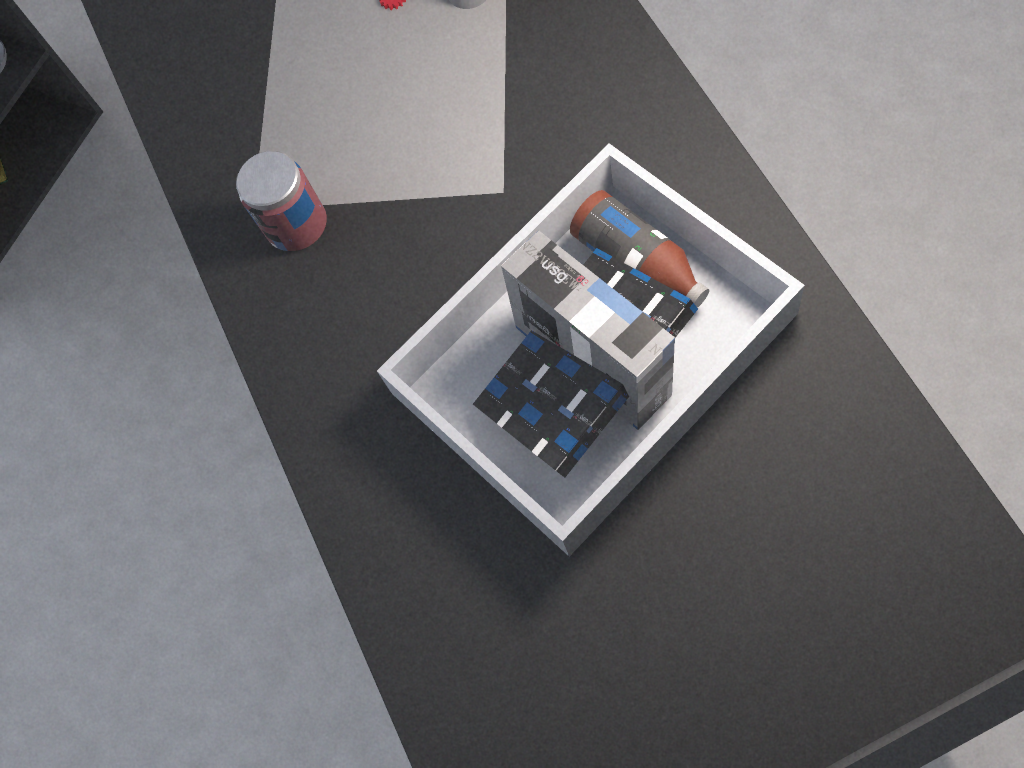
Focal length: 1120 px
Q1. What's the z-distance of the box located at (x=591, y=323) from the camera? Use a full sentence.
A1. The distance from the camera to the box located at (x=591, y=323) is 119 cm.

Q2. Quick one: depth of the jar located at (x=281, y=200)? Use a full sentence.
A2. The picture puts the jar located at (x=281, y=200) at a depth of 136 cm.

Q3. Which is closer to where the photo was taken from, the point at (x=136, y=246) or the bottle located at (x=634, y=244)? Use a full sentence.
A3. Of the point at (x=136, y=246) and the bottle located at (x=634, y=244), the shallower in depth is the bottle located at (x=634, y=244).

Q4. What's the camera's distance to the point at (x=313, y=160)? Use a full sentence.
A4. The z-distance from the camera to the point at (x=313, y=160) is 151 cm.

Q5. At what distance from the camera does the point at (x=107, y=612) appear? Use a full sentence.
A5. From the lens, the point at (x=107, y=612) is about 230 cm away.

